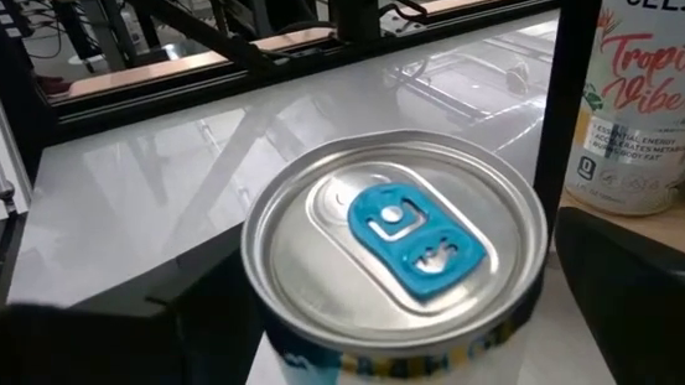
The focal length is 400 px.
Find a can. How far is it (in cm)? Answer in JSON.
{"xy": [394, 232], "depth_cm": 6.4}
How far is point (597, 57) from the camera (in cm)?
16.2
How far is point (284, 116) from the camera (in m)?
0.389
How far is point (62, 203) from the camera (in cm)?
29.5
